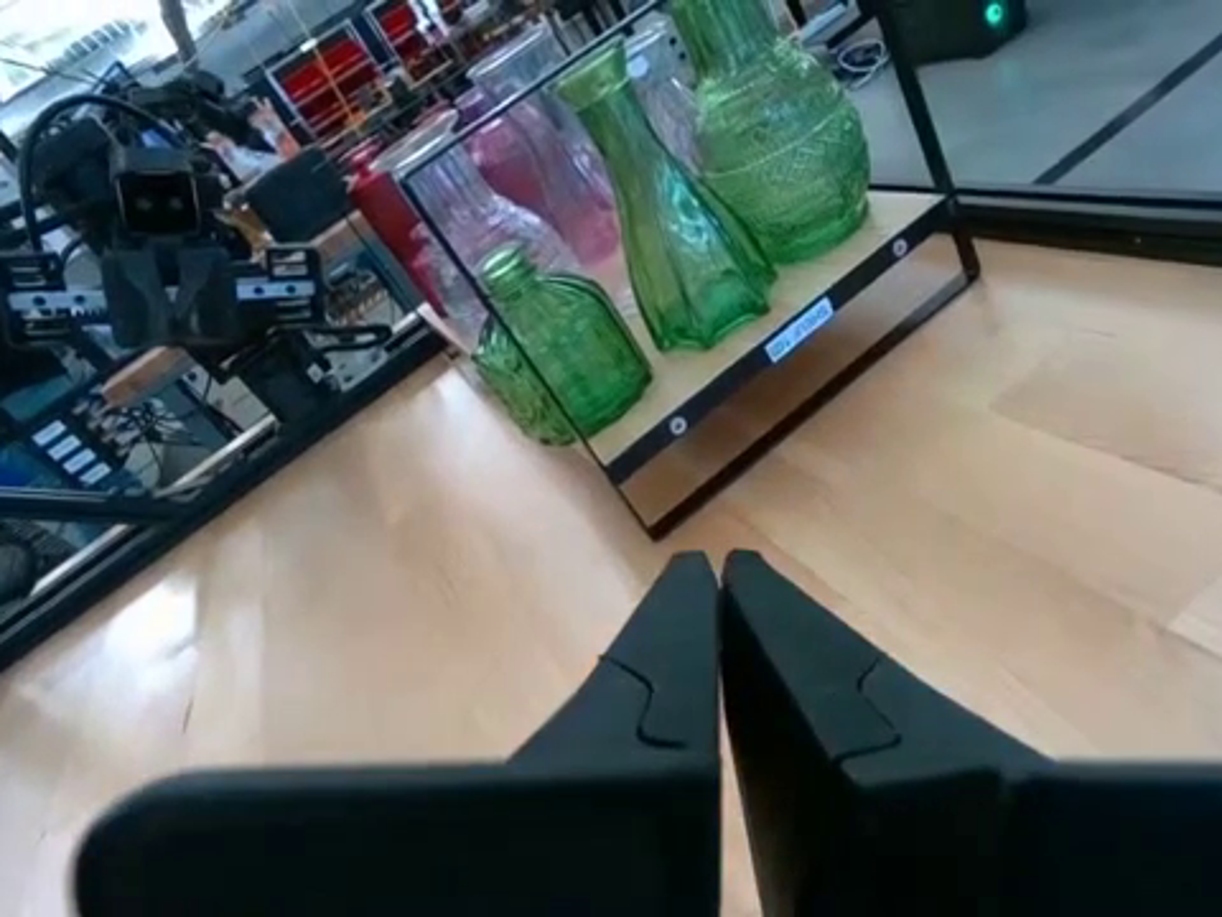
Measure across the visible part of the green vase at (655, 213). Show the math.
True size ≈ 12.6 cm
Edges: (568, 75), (730, 332)
Apparent size = sqrt((730 - 568)^2 + (332 - 75)^2) = 304 px
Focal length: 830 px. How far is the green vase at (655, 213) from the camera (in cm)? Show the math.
Distance = focal length * true size / apparent size = 830 * 12.6 / 304 = 34.4 cm
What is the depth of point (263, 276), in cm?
55.2
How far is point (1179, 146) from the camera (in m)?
1.844
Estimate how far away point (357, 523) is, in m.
0.532
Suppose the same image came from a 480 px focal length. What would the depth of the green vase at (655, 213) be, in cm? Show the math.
Distance = focal length * true size / apparent size = 480 * 12.6 / 304 = 19.9 cm
